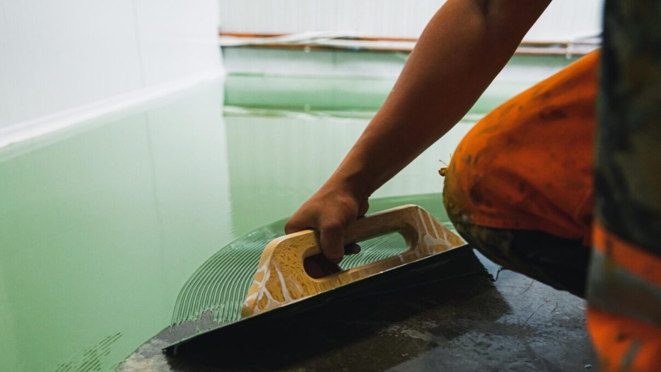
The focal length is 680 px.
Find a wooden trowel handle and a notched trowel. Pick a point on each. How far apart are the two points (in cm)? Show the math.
Wooden trowel handle: at (306, 244), depth: about 103.0 cm
Notched trowel: at (313, 293), depth: about 104.6 cm
Offset in the image plane: about 7.5 cm
Depth offset = 104.6 - 103.0 = 1.6 cm
Straight-line distance = sqrt(offset in the image plane^2 + depth offset^2) = sqrt(7.5^2 + 1.6^2) = 7.7 cm
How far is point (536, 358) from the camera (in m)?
0.97
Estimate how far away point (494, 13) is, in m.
0.96
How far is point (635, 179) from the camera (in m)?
0.56
